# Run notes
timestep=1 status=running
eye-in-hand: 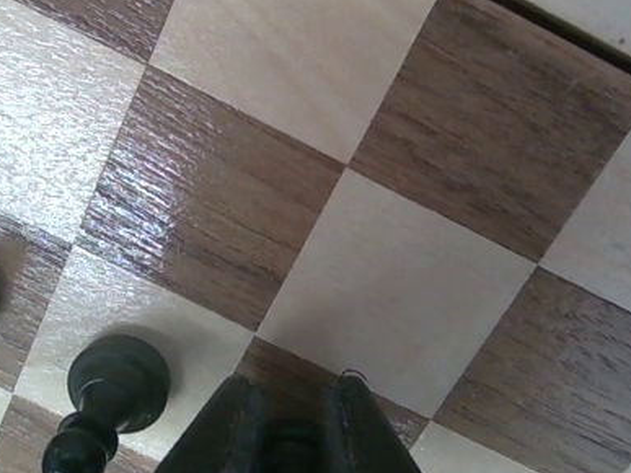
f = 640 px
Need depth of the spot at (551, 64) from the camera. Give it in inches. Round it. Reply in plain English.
The spot at (551, 64) appears at a camera distance of 3 inches.
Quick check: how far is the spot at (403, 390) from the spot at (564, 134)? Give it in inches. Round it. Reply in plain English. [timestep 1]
The estimated distance from the spot at (564, 134) to the spot at (403, 390) is 2 inches.
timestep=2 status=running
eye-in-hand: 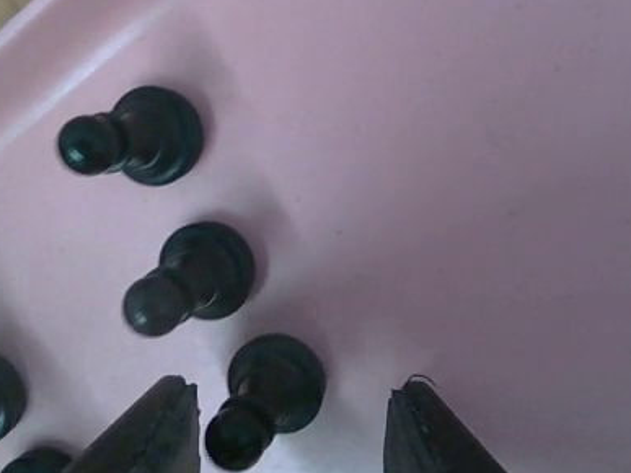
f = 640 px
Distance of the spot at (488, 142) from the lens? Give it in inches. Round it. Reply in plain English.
Along the camera's viewing axis, the spot at (488, 142) is 3 inches out.
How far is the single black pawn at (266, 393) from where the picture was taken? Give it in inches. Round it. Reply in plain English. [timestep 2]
From the lens, the single black pawn at (266, 393) is about 4 inches away.
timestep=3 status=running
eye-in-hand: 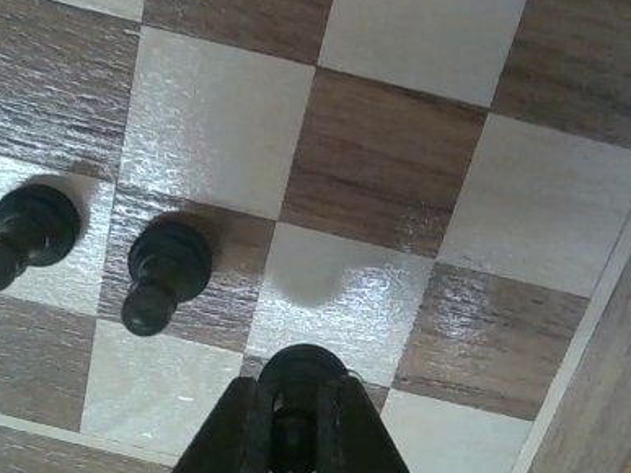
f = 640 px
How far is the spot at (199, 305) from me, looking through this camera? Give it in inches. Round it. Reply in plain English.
The spot at (199, 305) is at a depth of 5 inches.
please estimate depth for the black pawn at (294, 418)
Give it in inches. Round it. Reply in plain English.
The black pawn at (294, 418) sits 4 inches from the camera.
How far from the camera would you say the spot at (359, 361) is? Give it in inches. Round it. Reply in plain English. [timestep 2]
From where the picture was taken, the spot at (359, 361) is about 4 inches away.
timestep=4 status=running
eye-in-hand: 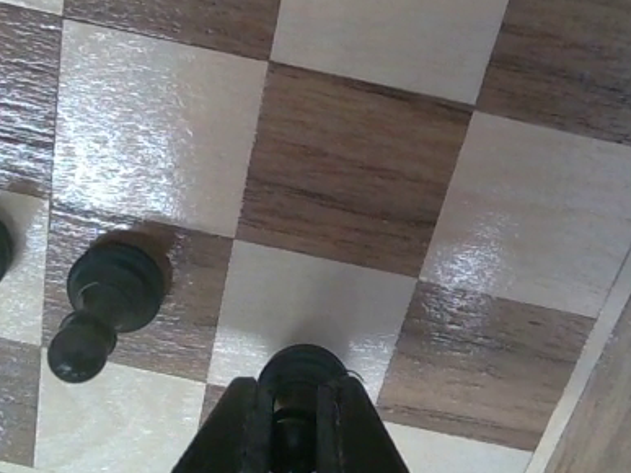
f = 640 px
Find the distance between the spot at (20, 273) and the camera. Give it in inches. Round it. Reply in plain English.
From where the picture was taken, the spot at (20, 273) is about 4 inches away.
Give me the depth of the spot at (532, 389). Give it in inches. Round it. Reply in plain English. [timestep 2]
The spot at (532, 389) lies at roughly 4 inches from the camera.
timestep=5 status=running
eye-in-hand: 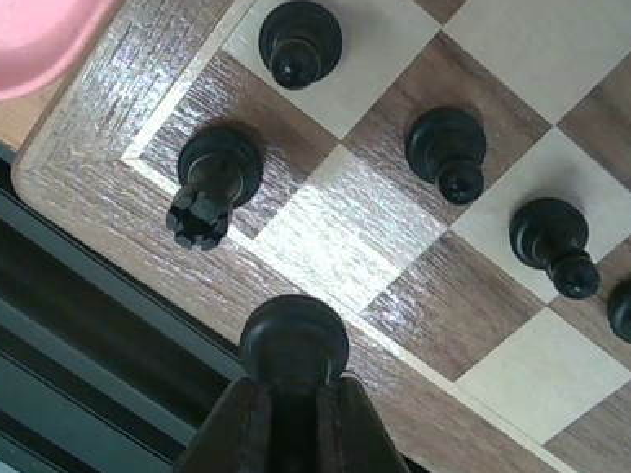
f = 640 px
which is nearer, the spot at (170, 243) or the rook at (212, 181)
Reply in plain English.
Looking at the spot at (170, 243) and the rook at (212, 181), the camera sits closer to the rook at (212, 181).
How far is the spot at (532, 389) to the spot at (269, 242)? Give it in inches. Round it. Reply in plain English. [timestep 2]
Going straight from the spot at (532, 389) to the spot at (269, 242) covers 2 inches.
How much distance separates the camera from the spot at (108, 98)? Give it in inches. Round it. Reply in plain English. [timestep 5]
The spot at (108, 98) has a depth from the camera of 5 inches.
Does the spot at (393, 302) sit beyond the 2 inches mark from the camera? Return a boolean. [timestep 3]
True
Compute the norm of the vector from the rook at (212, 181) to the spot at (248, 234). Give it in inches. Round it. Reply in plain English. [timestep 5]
Taking depth into account, the rook at (212, 181) and the spot at (248, 234) are 1 inch apart.
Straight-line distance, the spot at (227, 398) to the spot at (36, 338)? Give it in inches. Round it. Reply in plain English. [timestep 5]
As the crow flies, the spot at (227, 398) to the spot at (36, 338) is 5 inches.
